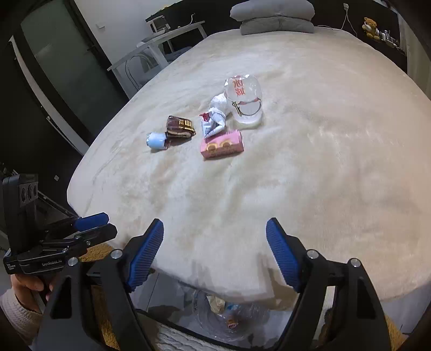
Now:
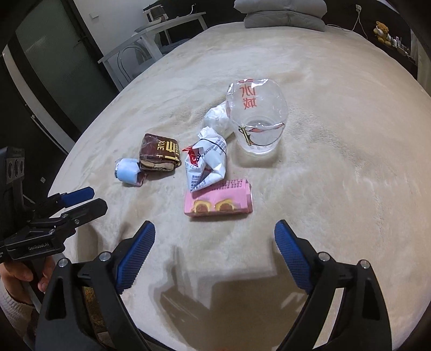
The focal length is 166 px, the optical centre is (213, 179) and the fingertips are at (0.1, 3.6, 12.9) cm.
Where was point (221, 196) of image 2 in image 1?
[223, 138]
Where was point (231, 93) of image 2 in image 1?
[227, 85]
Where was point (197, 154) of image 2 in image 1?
[208, 116]
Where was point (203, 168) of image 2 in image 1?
[212, 123]
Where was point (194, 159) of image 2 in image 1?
[206, 119]
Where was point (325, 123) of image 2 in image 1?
[294, 100]
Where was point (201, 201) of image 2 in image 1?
[211, 144]
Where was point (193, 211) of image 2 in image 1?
[206, 149]
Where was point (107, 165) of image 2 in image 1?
[135, 142]
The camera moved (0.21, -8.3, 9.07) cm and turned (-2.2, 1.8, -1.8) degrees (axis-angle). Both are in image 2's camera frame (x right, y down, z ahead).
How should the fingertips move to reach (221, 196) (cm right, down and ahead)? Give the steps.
Same point in image 1: (223, 138)
Lens distortion: small
With the camera's turn undone = (223, 138) rotated by (2.2, -1.8, 1.8) degrees = (219, 131)
Shift in y = 131 - 196 = -65 px
Pixels from centre = 131 - 179 = -48 px
Depth = (focal length × move down - pixels from centre × move ahead) / shift = (166 × (-8.3) - (-48) × 9.07) / (-65) = (-1377.8 - (-435.36)) / (-65) = -942.44 / (-65) = 14.5 cm
Right of the camera = (x - centre x) × depth / focal length = (221 - 213) × 14.5 / 166 = 0.7 cm
Down from the camera = (y - centre y) × depth / focal length = (196 - 179) × 14.5 / 166 = 1.5 cm
From the fingertips = (right, down, depth) - fingertips = (0.7, 1.5, 14.5) - (0.1, 3.6, 12.9) = (0.6, -2.1, 1.6) cm
Would the fingertips close on that exact spot? no
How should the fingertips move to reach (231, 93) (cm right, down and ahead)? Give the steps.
Same point in image 1: (227, 85)
Lens distortion: too large to triangulate
Estimated depth ≈ 16.3 cm
Right of the camera ≈ 2.0 cm
Down from the camera ≈ -9.4 cm
From the fingertips = (right, down, depth) - fingertips = (2.0, -9.4, 16.3) - (0.1, 3.6, 12.9) = (1.9, -13.0, 3.4) cm
Would the fingertips close on that exact spot? no
